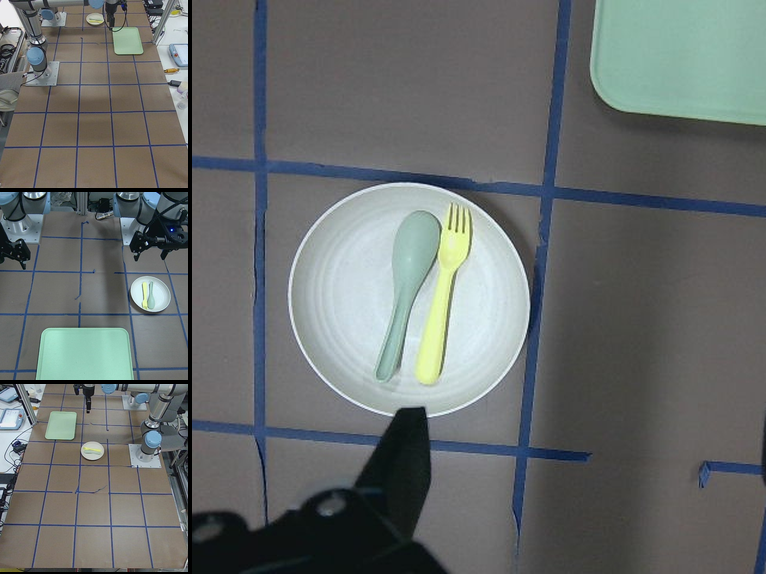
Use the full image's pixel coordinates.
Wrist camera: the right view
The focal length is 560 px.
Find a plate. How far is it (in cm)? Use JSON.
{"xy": [340, 300], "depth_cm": 48.7}
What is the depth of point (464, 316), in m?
0.492
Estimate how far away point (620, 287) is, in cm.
48.8
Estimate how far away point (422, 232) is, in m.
0.474
